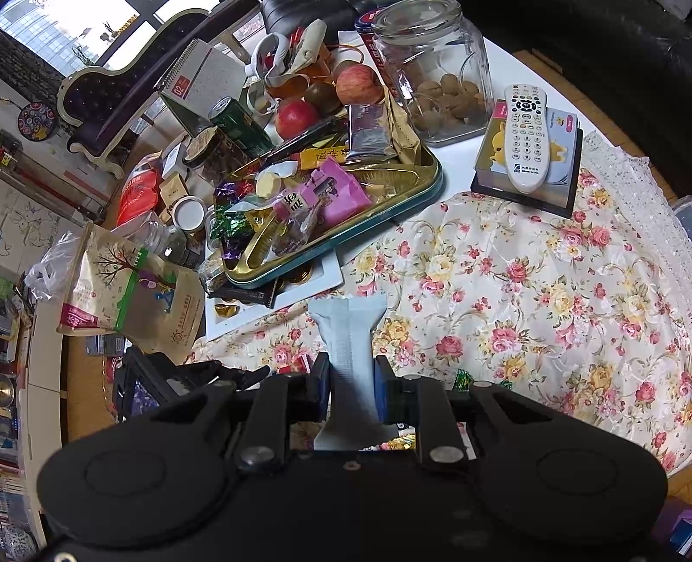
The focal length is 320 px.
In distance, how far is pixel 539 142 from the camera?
0.279 meters

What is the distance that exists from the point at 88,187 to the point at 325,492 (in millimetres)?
2622

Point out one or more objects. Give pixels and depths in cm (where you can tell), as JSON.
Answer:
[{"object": "remote", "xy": [530, 134], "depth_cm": 28.6}, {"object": "glass jar", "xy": [437, 73]}, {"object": "pale grey-white packet", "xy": [346, 324], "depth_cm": 13.5}, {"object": "brown paper bag", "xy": [129, 294], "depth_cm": 39.3}, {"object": "tray", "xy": [389, 212], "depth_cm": 36.5}]

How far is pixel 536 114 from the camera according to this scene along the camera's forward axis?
0.293 metres

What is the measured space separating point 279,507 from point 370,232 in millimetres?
366

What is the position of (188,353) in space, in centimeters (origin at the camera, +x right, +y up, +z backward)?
(-26.2, -11.1, -45.6)

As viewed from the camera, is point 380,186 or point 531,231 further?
point 380,186

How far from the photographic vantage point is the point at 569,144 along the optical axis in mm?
288

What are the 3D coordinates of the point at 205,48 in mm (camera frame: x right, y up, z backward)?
(-329, 518, -515)

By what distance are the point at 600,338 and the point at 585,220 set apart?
0.133 metres

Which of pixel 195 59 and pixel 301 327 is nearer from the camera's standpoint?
pixel 301 327

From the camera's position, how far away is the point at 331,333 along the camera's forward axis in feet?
0.439

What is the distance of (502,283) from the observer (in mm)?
309

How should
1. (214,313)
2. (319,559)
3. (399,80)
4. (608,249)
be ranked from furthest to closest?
(214,313), (399,80), (608,249), (319,559)

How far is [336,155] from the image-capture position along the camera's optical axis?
1.271 feet

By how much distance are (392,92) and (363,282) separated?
25.6cm

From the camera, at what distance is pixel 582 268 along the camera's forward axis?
27.6 centimetres

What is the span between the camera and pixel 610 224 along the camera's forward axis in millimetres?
269
